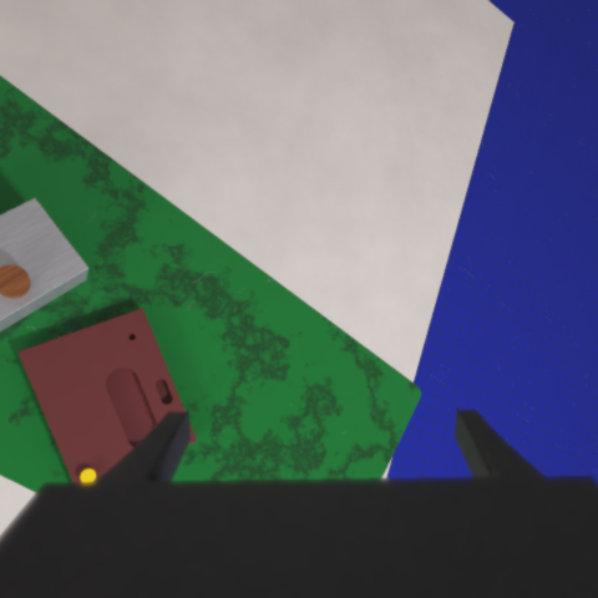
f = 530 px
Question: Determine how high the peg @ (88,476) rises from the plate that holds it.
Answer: 0.6cm.

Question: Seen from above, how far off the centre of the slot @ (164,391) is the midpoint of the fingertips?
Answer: 1.5cm.

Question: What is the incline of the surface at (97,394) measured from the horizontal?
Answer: 0°.

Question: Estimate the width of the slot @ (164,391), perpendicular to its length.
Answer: 0.9cm.

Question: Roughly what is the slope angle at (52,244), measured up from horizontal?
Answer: 0°.

